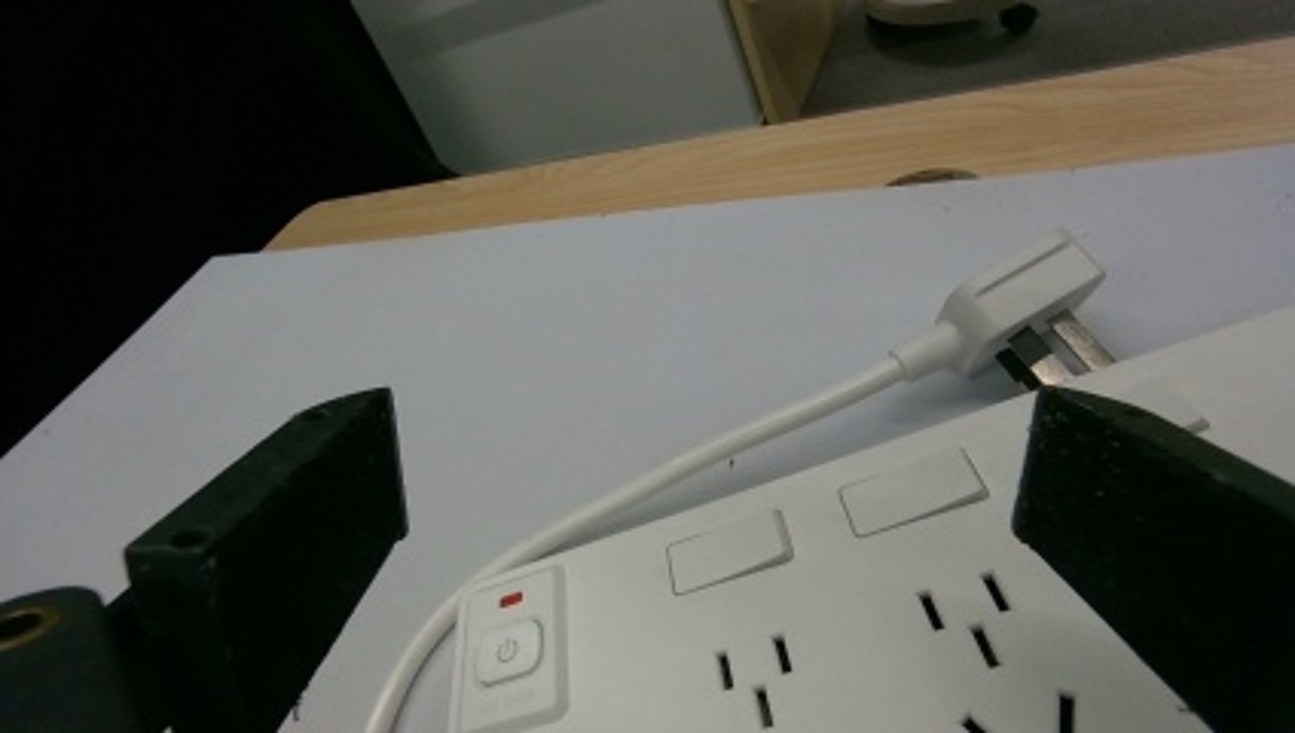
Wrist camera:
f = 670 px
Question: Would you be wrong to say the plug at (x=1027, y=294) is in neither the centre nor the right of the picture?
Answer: yes

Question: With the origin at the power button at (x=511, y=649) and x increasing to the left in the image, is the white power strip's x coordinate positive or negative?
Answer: negative

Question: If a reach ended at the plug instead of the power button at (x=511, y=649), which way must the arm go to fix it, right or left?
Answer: left

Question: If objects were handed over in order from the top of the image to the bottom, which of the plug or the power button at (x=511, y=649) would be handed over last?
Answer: the power button

